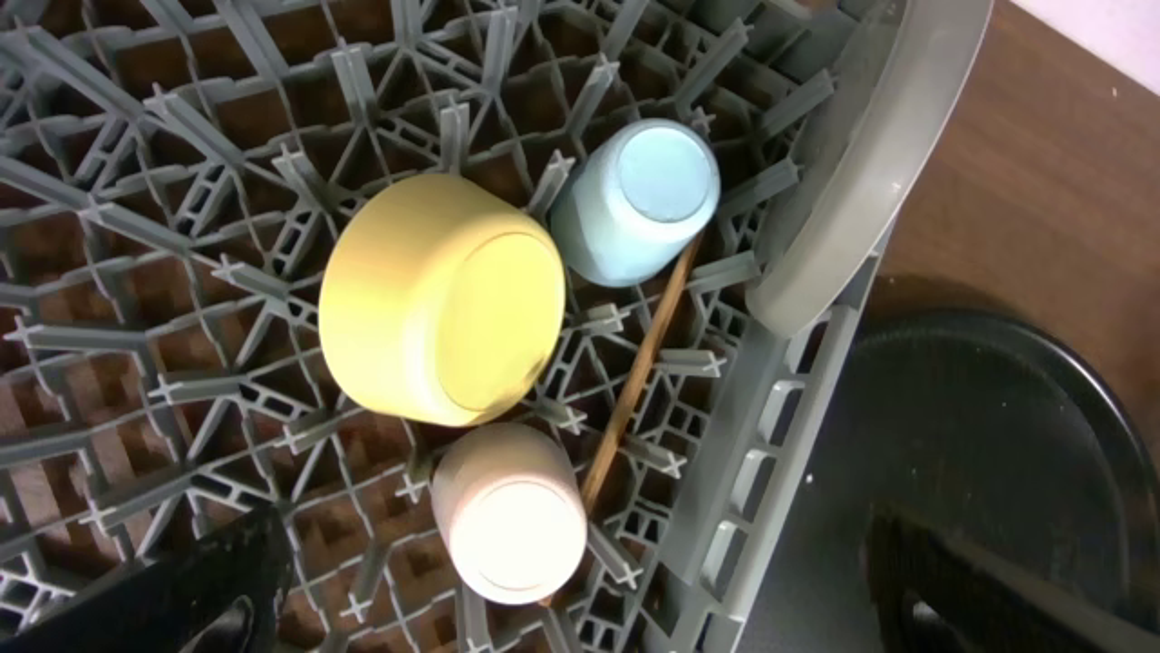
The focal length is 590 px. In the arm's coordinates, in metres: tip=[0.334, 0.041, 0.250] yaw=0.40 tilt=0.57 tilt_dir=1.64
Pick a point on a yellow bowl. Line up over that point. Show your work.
Yellow bowl: pixel (441, 305)
Spot straight below the gripper: (493, 426)
Offset right in the picture ≈ -0.026 m
Offset up in the picture ≈ 0.052 m
Picture right, in the arm's axes = (cos(yaw), sin(yaw)) = (cos(0.40), sin(0.40)) = (0.921, 0.389)
Picture up, in the arm's axes = (-sin(yaw), cos(yaw)) = (-0.389, 0.921)
Move = offset right · picture right + offset up · picture up = -0.026 · (0.921, 0.389) + 0.052 · (-0.389, 0.921) = (-0.044, 0.038) m
New position = tip + move = (0.334, 0.041) + (-0.044, 0.038) = (0.290, 0.079) m
Distance to move = √((-0.044)² + 0.038²) = 0.058 m
Lined up already (within 0.02 m)? 0.058 ≥ 0.02, so no
